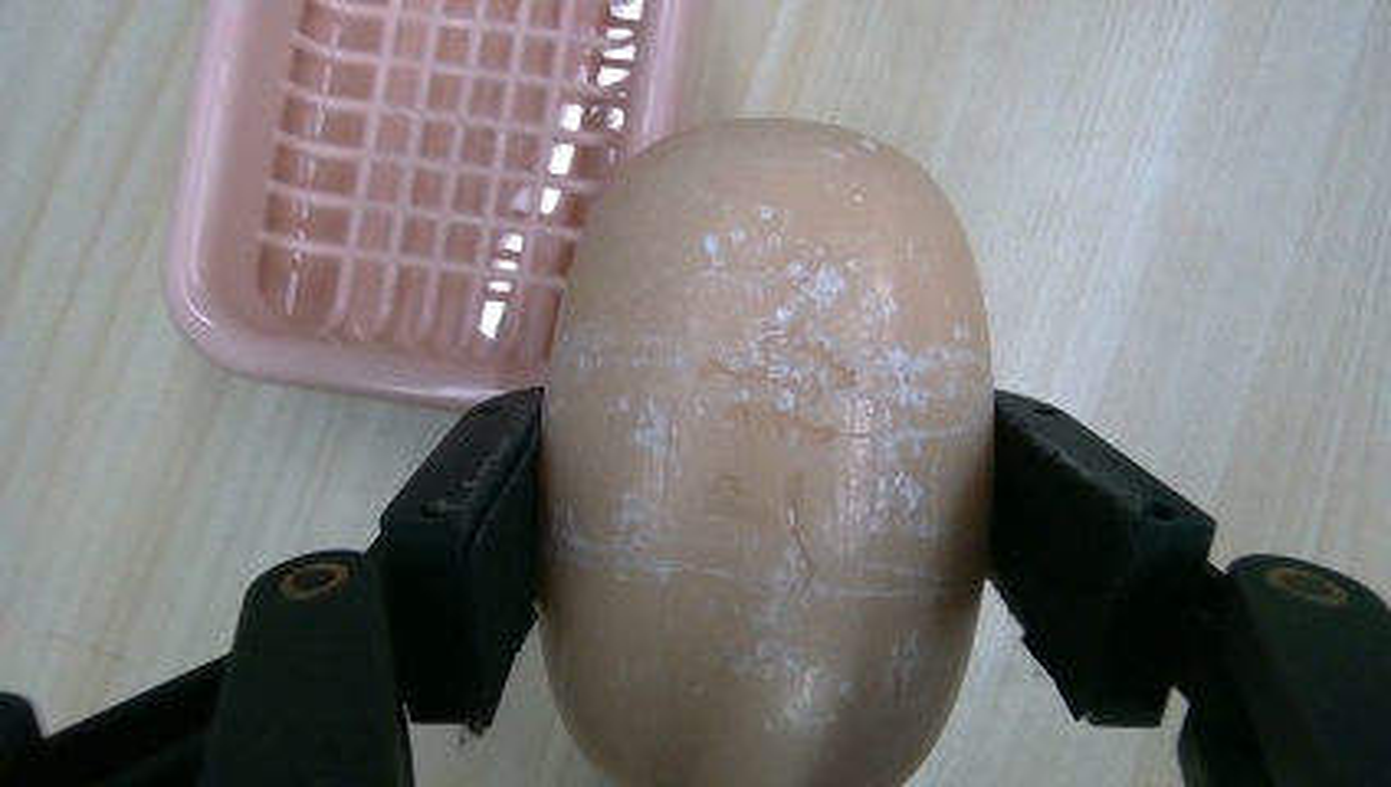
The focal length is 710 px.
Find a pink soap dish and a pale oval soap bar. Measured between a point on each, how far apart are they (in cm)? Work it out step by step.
Pink soap dish: at (411, 126), depth ≈ 14.5 cm
Pale oval soap bar: at (769, 391), depth ≈ 7.3 cm
Offset in the image plane ≈ 8.5 cm
Depth offset = 14.5 − 7.3 = 7.2 cm
Total distance = √(offset in the image plane² + depth offset²) = √(8.5² + 7.2²) = 11.1 cm
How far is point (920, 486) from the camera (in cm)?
7.6
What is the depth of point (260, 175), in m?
0.133
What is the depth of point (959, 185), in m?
0.154
